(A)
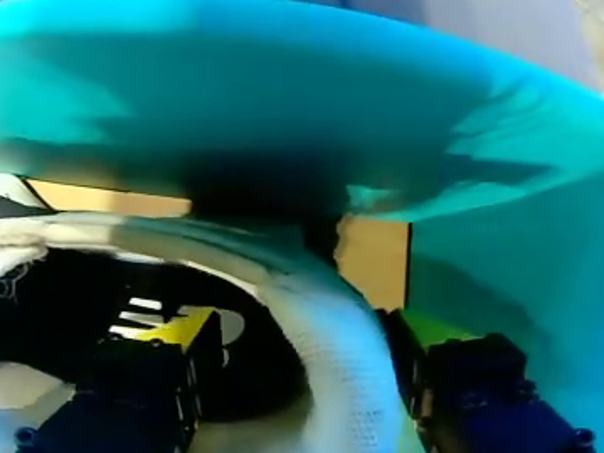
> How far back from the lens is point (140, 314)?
12.3 cm.
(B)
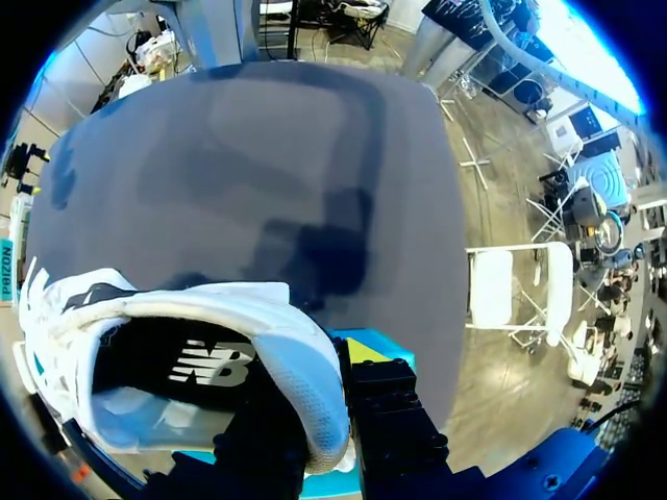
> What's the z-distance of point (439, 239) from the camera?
Estimated at 42.5 cm.
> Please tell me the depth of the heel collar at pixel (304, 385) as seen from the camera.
Approximately 6.4 cm.
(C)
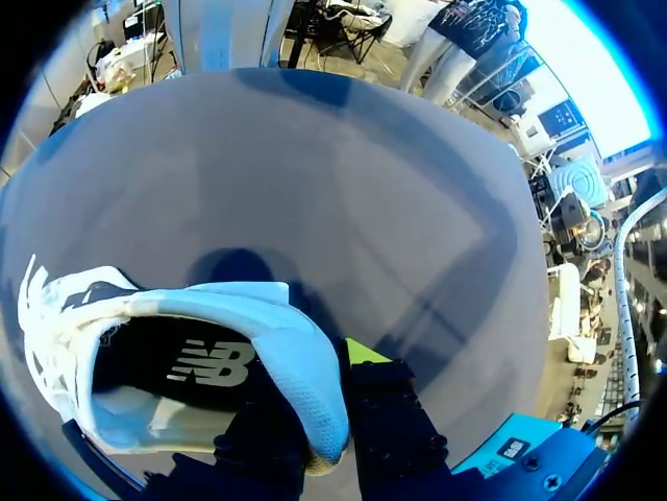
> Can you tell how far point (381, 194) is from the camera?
That's 21.7 cm.
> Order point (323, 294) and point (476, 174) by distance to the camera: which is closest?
point (323, 294)
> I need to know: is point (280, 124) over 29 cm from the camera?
no
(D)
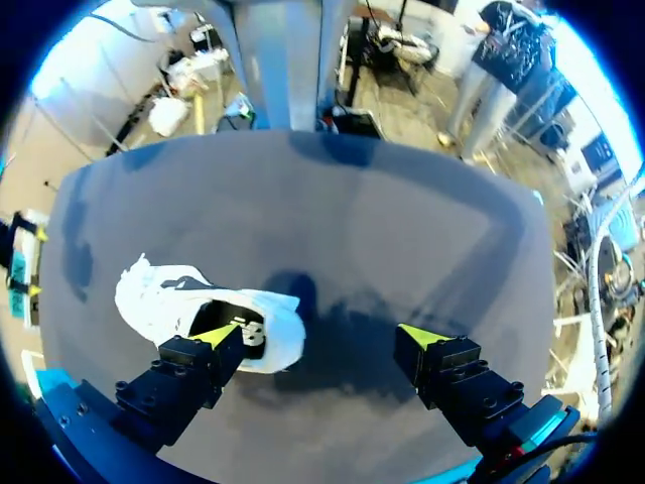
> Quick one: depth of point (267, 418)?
The camera is 21.8 cm from point (267, 418).
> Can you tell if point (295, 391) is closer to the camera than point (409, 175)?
yes
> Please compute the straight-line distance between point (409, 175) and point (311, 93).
Approximately 47.6 cm.
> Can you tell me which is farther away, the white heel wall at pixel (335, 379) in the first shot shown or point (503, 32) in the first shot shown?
Point (503, 32) in the first shot shown is deeper.
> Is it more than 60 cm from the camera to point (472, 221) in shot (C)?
no
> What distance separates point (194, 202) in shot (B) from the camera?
Approximately 34.7 cm.
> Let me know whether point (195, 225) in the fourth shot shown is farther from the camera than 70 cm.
no
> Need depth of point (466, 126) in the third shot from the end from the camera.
Maybe 147.6 cm.
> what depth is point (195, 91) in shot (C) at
It's roughly 16.9 cm from the lens.
